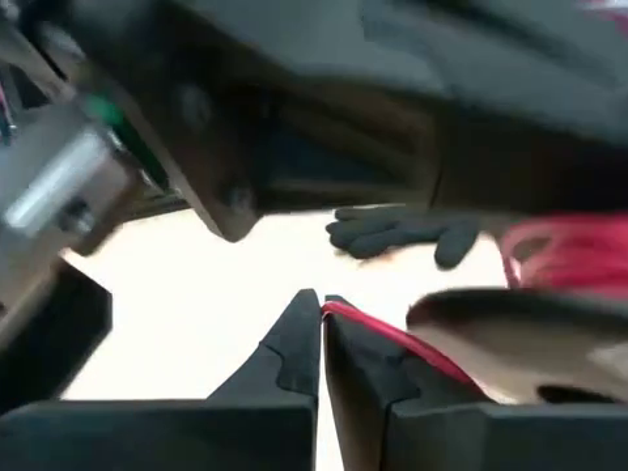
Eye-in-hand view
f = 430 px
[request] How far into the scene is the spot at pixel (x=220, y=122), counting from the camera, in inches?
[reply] 2.6 inches
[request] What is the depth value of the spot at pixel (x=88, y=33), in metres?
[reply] 0.045 metres
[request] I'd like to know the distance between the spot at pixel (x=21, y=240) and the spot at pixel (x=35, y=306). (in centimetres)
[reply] 2.5 centimetres
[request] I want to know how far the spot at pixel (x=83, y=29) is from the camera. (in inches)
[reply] 1.8 inches
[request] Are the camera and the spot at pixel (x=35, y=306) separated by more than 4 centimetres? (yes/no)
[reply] yes
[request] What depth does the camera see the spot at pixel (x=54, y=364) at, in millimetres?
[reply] 81 millimetres
